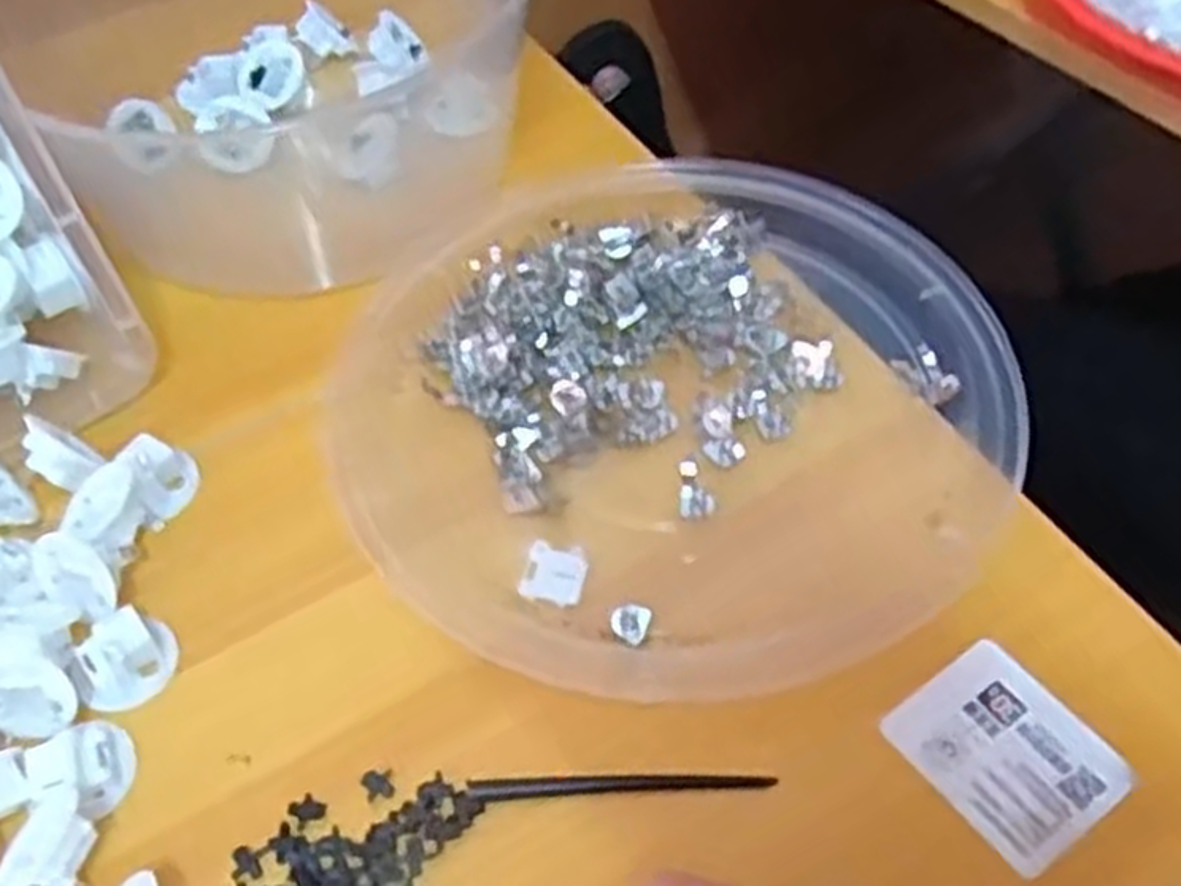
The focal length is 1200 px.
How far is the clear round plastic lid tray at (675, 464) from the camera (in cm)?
43.9
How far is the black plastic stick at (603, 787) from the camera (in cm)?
34.6
